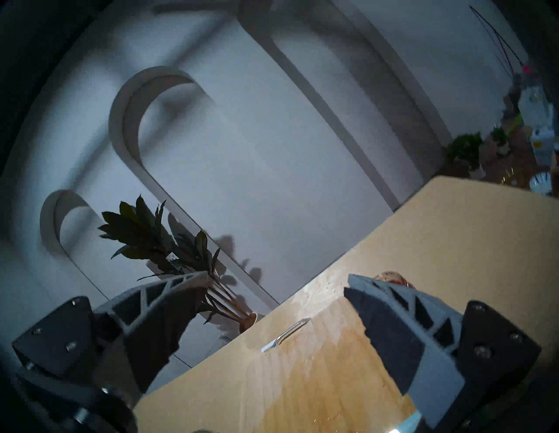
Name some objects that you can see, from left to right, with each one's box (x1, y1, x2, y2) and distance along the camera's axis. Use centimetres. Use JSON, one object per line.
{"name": "green potted plant", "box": [99, 196, 258, 333], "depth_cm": 136.6}
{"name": "wooden cutting board", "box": [239, 298, 415, 433], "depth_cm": 26.5}
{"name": "brown round object", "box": [373, 271, 415, 289], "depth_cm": 23.2}
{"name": "green potted plant", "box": [445, 132, 486, 180], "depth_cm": 131.4}

